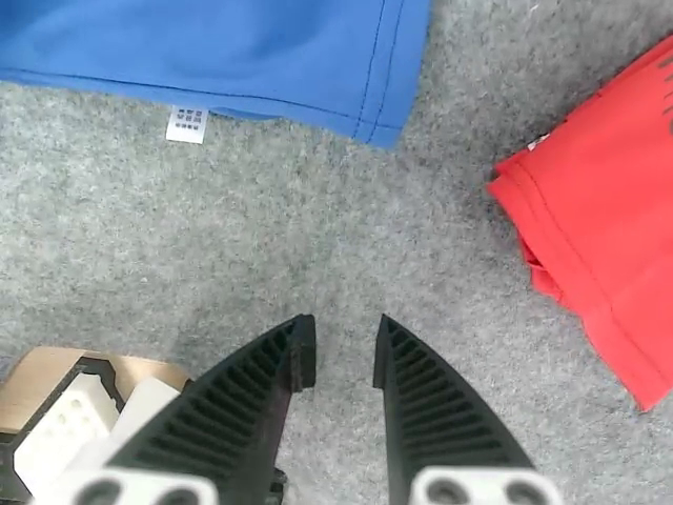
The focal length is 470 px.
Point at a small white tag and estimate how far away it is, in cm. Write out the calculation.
Pixel: (187, 122)
Opposite edges: (168, 122), (205, 127)
Size in the image = √((205 − 168)² + (127 − 122)²) = 37 px
Actual size ≈ 1.6 cm
Depth = focal length × actual size ÷ size in the image = 470 × 1.6 ÷ 37 = 20.3 cm
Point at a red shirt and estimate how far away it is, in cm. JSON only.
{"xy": [598, 242], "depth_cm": 20.8}
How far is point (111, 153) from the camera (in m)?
0.202
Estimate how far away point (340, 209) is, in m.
0.218
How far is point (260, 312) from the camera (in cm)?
23.0
